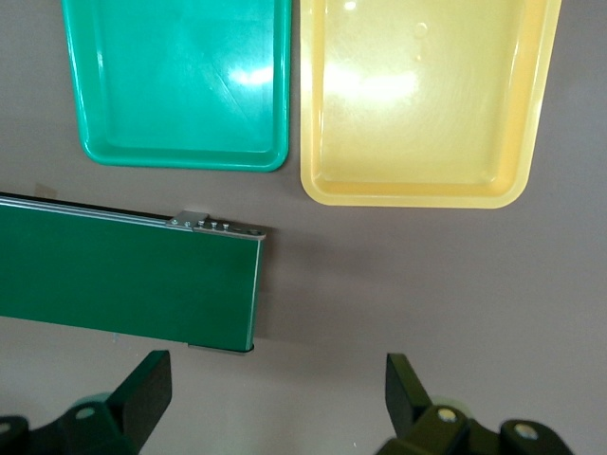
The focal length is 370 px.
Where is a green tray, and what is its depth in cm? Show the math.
Position in the image: (182, 80)
Edge pixels: (74, 85), (287, 85)
Size in pixels = 287 - 74 = 213 px
True size ≈ 25.0 cm
Distance = focal length × true size / size in pixels = 370 × 25.0 / 213 = 43.4 cm
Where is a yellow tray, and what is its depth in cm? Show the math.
Position in the image: (422, 90)
Edge pixels: (302, 104), (540, 104)
Size in pixels = 540 - 302 = 238 px
True size ≈ 26.1 cm
Distance = focal length × true size / size in pixels = 370 × 26.1 / 238 = 40.6 cm
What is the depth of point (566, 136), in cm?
43.2
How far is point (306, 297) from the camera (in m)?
0.51
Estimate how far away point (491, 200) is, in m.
0.43
